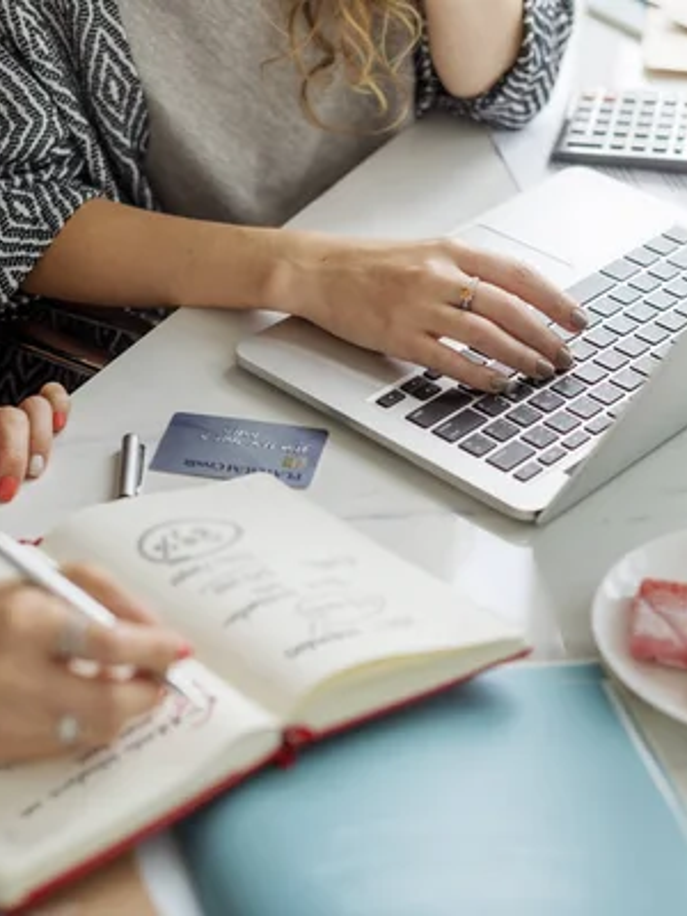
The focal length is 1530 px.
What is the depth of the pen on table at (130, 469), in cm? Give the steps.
Endpoints: (134, 433), (130, 497)
Physical size ≈ 3.8 cm
Size in pixels = √((134 - 130)² + (497 - 433)²) = 64 px
Distance from the camera = focal length × physical size / size in pixels = 1530 × 3.8 / 64 = 90.8 cm
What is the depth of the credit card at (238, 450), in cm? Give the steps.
Endpoints: (159, 440), (319, 460)
Physical size ≈ 9.9 cm
Size in pixels = √((319 - 159)² + (460 - 440)²) = 161 px
Distance from the camera = focal length × physical size / size in pixels = 1530 × 9.9 / 161 = 94.1 cm
